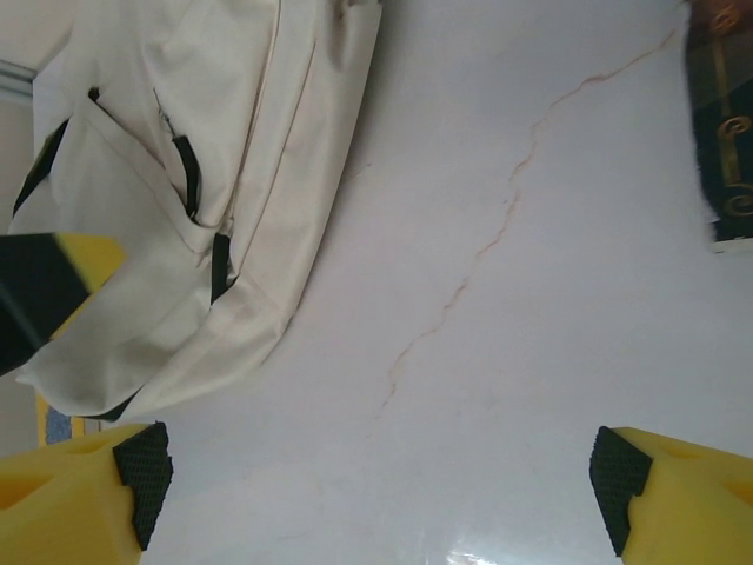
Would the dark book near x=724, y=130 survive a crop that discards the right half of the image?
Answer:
no
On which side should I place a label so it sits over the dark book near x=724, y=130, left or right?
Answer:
right
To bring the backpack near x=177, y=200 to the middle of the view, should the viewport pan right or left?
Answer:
left
